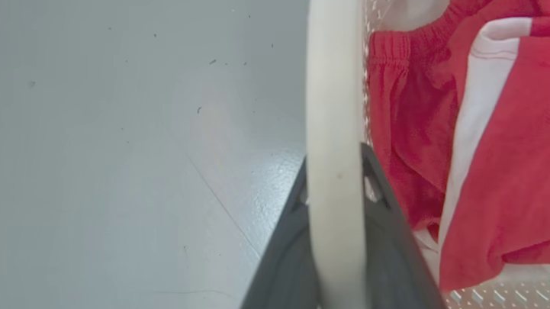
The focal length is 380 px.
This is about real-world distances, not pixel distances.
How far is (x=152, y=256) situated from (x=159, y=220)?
24mm

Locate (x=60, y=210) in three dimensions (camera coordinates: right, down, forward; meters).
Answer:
(-0.134, 0.034, 0.271)

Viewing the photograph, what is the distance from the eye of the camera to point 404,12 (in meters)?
0.182

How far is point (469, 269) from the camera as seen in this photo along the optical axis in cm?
17.2

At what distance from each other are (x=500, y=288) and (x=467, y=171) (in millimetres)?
80

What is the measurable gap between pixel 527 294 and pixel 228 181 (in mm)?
181

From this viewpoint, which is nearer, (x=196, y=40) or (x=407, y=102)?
(x=407, y=102)

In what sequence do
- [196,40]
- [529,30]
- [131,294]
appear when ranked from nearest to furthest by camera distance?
[529,30], [196,40], [131,294]

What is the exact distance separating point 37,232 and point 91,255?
0.128 feet

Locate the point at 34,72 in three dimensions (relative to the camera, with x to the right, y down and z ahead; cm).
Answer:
(-15.0, -5.3, 25.8)

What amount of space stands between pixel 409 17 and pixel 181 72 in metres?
0.140

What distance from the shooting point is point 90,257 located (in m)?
0.273

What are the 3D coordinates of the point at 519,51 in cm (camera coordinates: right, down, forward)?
(9.9, -4.1, 13.3)

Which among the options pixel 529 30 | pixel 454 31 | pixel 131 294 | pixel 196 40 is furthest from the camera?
pixel 131 294

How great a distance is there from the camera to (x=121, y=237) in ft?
0.872

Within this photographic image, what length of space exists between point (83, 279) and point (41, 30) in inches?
6.35

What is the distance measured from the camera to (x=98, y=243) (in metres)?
0.270

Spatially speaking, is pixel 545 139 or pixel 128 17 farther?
pixel 128 17

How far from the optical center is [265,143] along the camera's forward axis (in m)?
0.236

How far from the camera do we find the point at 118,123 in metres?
0.253

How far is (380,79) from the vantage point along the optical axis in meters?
0.171

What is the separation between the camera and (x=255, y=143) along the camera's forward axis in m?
0.237
